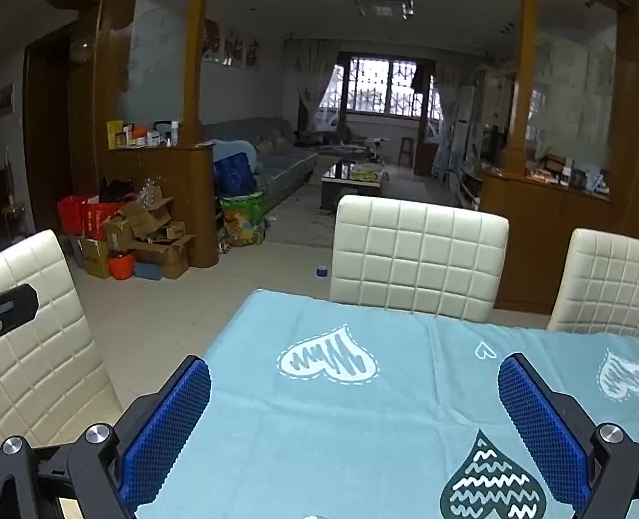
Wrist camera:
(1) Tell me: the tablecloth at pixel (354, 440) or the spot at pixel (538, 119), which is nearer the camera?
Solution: tablecloth at pixel (354, 440)
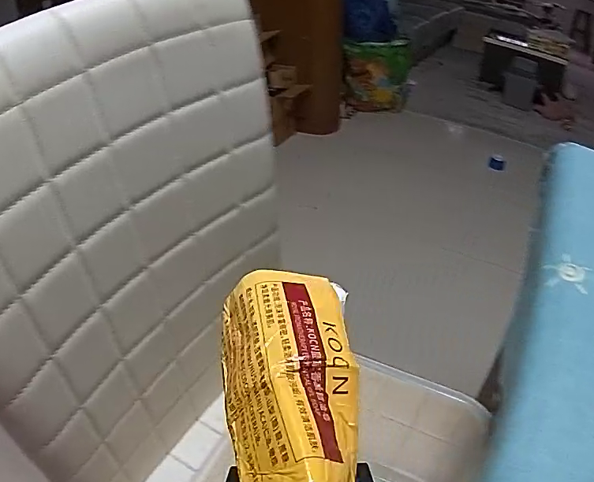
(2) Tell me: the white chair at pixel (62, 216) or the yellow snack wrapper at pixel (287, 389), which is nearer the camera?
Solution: yellow snack wrapper
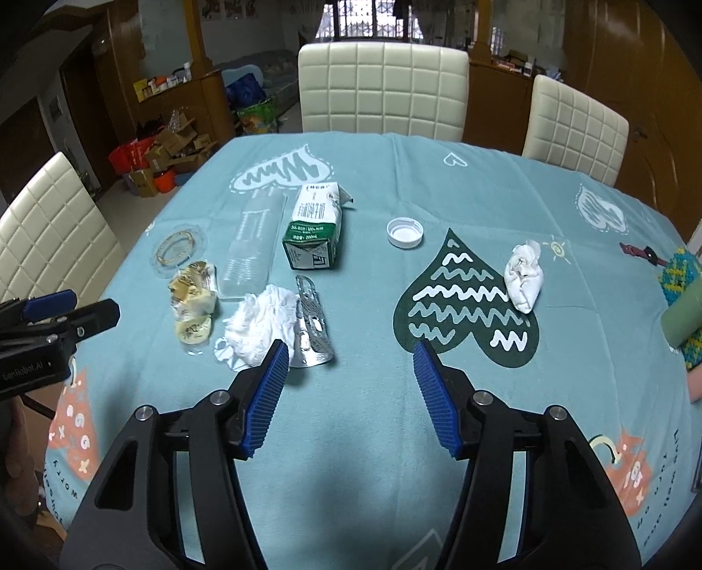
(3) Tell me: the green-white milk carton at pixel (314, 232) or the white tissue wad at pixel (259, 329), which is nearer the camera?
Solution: white tissue wad
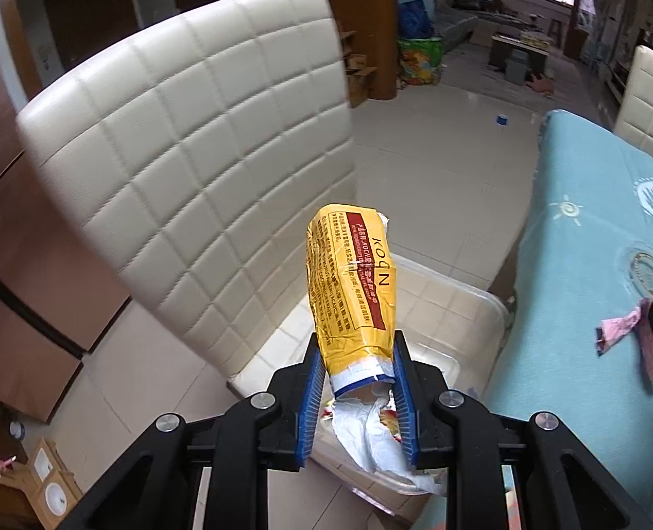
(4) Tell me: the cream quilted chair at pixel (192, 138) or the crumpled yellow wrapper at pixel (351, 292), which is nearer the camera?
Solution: crumpled yellow wrapper
